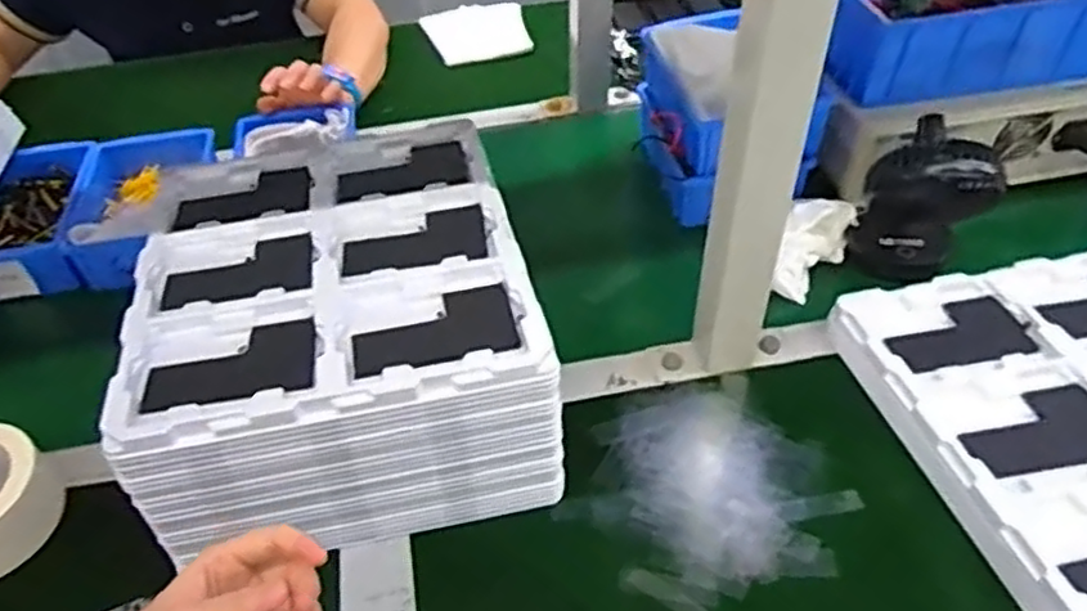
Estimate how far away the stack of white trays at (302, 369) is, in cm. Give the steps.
Edges: (105, 388), (561, 384)
Real span ≈ 36.2 cm
Span in the image = √((561 - 105)² + (388 - 384)²) = 456 px
Focal length ≈ 790 px
Depth = focal length · real span / span in the image = 790 · 36.2 / 456 = 62.7 cm
